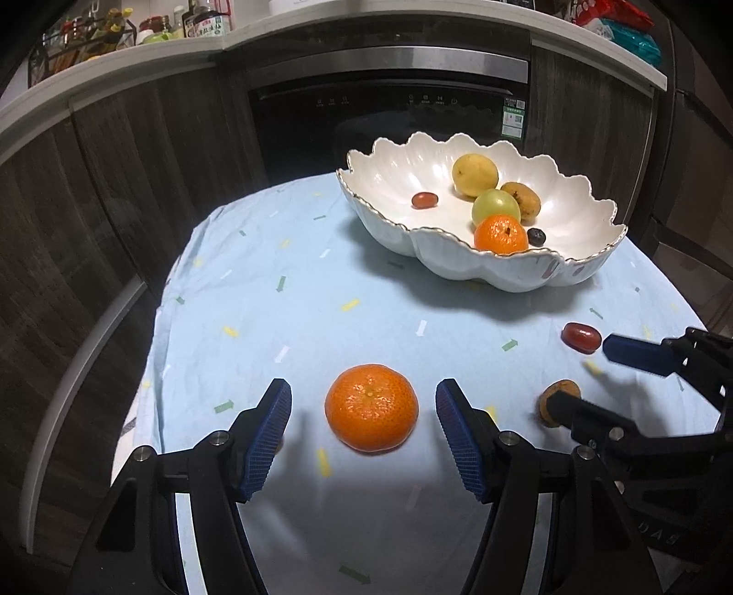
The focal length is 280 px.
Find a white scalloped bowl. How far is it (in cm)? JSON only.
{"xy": [380, 182], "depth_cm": 27.9}
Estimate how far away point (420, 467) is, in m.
0.127
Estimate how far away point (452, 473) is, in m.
0.122
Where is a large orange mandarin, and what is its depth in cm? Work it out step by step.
Location: (370, 401)
Edges: (332, 384), (411, 431)
Span in the image = sqrt((411 - 332)^2 + (431 - 384)^2) = 92 px
Physical span ≈ 4.4 cm
Distance from the camera = focal length * physical span / span in the image = 280 * 4.4 / 92 = 13.4 cm
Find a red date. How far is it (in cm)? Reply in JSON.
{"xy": [423, 199], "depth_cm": 28.0}
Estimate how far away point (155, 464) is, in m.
0.058
